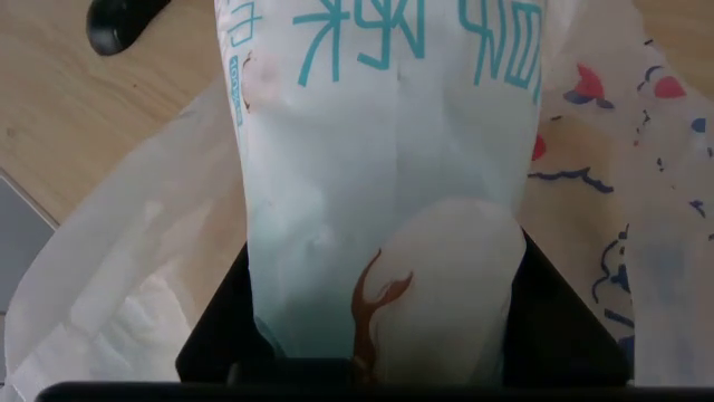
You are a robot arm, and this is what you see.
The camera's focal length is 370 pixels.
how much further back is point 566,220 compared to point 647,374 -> 3.0 cm
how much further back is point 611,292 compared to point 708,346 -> 2.1 cm
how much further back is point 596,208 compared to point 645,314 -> 2.1 cm
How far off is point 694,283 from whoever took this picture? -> 13.2 cm
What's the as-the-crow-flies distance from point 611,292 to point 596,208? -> 3.6 cm
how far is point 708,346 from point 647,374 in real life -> 2.1 cm
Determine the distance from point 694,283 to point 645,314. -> 2.0 cm
